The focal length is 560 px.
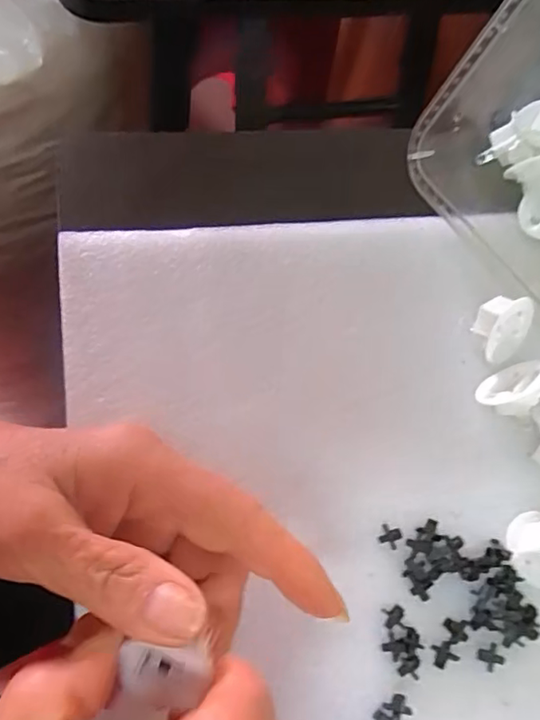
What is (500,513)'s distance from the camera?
0.255 m

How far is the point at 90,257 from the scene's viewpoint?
0.271 meters

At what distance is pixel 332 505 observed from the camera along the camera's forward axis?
241 mm

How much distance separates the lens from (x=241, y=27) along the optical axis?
403 millimetres

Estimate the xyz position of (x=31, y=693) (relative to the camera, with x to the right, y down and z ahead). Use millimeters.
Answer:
(-64, 89, 137)

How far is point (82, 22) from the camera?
385 millimetres

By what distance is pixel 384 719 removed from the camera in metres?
0.209

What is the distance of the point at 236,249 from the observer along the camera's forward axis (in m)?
0.287

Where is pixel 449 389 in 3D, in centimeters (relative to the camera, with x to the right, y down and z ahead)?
(8.3, 1.6, 28.0)

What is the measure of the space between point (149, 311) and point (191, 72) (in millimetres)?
253

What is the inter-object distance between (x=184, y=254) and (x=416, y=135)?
0.134m

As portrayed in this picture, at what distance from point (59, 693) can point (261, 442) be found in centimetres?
13.0

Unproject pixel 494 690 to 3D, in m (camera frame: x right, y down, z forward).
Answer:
(0.087, 0.132, 0.224)

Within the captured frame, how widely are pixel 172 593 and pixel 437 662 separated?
0.435 feet

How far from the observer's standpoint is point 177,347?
26.1 centimetres

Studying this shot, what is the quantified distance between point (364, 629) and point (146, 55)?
40.0cm

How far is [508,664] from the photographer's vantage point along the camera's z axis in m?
0.228

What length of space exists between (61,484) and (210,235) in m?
0.163
